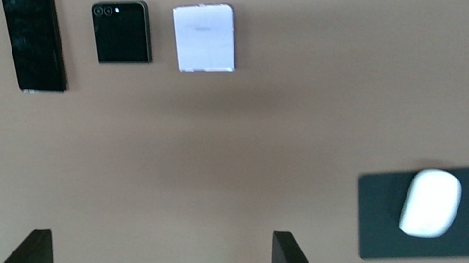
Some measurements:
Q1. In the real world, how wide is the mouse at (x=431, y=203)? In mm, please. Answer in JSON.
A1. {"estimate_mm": 68}

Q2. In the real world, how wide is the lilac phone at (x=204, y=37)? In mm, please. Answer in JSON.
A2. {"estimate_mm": 77}

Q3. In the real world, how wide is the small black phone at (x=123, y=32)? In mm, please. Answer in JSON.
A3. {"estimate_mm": 75}

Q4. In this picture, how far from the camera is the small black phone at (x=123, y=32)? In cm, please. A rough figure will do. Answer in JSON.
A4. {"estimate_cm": 49}

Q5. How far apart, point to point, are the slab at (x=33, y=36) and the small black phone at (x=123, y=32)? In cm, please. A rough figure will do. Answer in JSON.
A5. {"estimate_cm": 13}

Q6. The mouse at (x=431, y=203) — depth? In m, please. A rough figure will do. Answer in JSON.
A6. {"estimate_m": 0.52}

